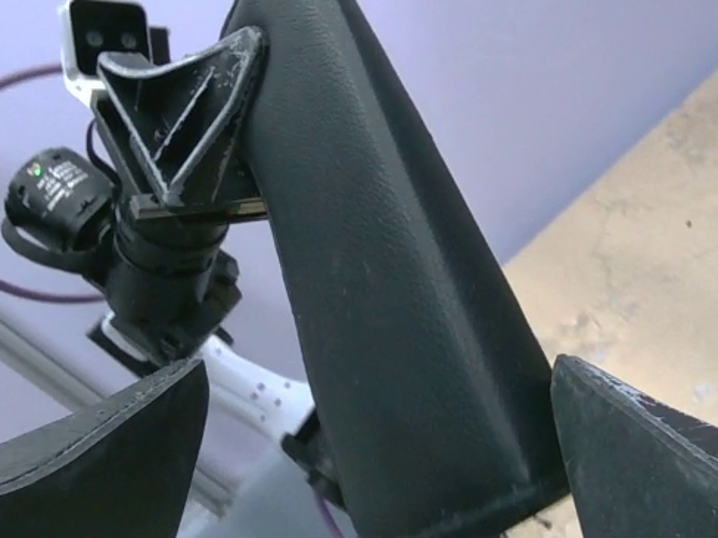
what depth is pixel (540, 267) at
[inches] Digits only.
27.9
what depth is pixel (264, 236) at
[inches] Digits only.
29.6
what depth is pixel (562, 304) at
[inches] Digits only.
25.1
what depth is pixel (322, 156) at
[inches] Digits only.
8.1
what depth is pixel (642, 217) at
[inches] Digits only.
25.2
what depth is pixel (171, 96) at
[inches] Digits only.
11.5
